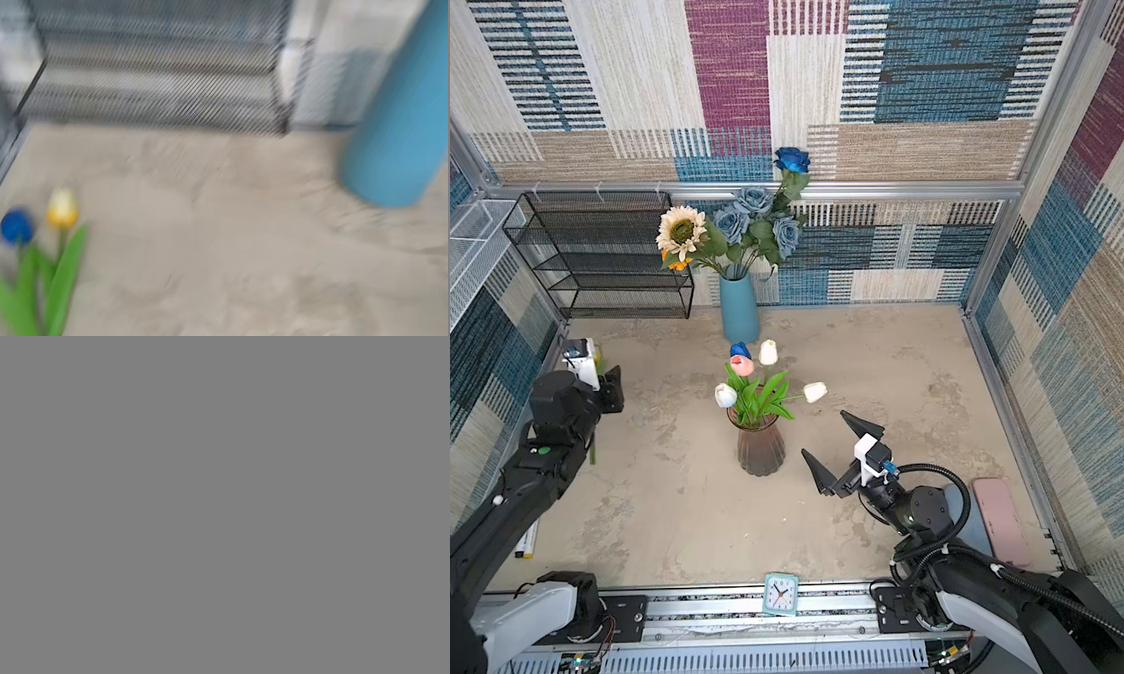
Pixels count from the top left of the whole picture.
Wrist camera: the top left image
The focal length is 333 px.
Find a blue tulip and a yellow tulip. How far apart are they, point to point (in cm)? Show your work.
Blue tulip: at (16, 228), depth ≈ 35.7 cm
Yellow tulip: at (61, 206), depth ≈ 37.8 cm
Difference in the image plane ≈ 4.5 cm
Depth difference = 37.8 − 35.7 = 2.1 cm
Total distance = √(difference in the image plane² + depth difference²) = √(4.5² + 2.1²) = 5.0 cm
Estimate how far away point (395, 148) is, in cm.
34.8
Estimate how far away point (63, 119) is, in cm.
52.4
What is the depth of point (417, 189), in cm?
37.8
